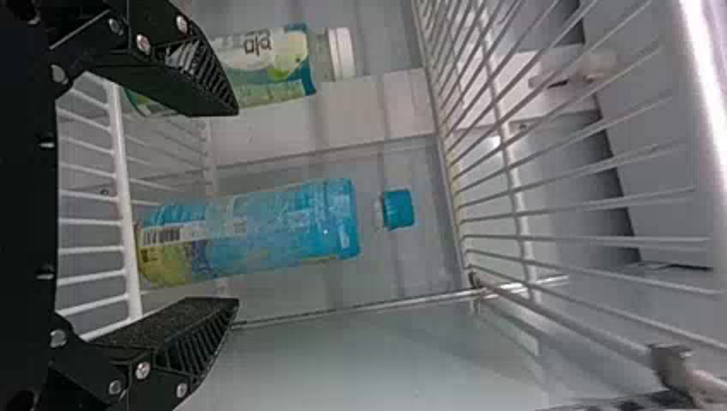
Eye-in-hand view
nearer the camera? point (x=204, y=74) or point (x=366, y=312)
point (x=204, y=74)
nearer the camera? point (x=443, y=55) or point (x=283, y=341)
point (x=283, y=341)
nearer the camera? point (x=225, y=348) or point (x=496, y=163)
point (x=225, y=348)
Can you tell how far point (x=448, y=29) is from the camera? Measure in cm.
~35.7 cm
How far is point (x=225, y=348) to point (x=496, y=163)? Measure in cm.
~35.7 cm
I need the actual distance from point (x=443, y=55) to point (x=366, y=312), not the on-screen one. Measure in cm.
~29.6 cm
